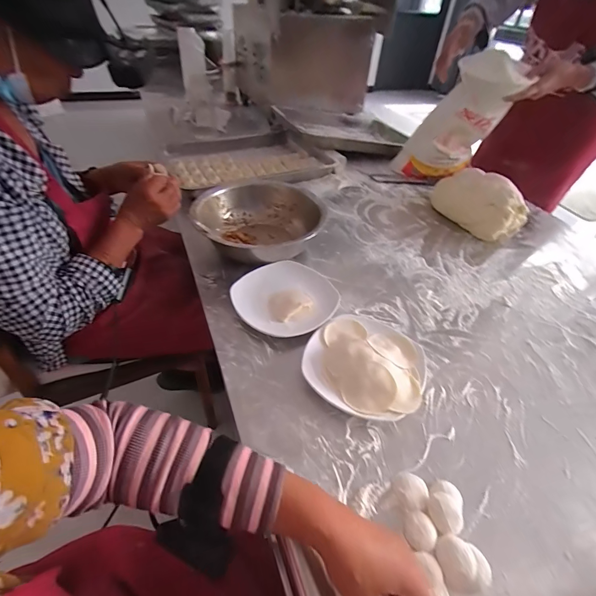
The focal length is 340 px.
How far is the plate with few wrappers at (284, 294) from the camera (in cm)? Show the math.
Opposite edges: (230, 298), (340, 298)
True span ≈ 20.5 cm
Span in the image = 340 − 230 = 110 px
Distance from the camera = focal length × true span / span in the image = 340 × 20.5 / 110 = 63.4 cm
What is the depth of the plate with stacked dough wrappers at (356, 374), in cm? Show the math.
Opposite edges: (301, 368), (426, 368)
True span ≈ 19.4 cm
Span in the image = 426 − 301 = 125 px
Distance from the camera = focal length × true span / span in the image = 340 × 19.4 / 125 = 52.8 cm
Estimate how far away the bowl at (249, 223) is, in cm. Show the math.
Opposite edges: (198, 229), (325, 210)
True span ≈ 28.0 cm
Span in the image = √((325 − 198)² + (229 − 210)²) = 128 px
Distance from the camera = focal length × true span / span in the image = 340 × 28.0 / 128 = 74.4 cm
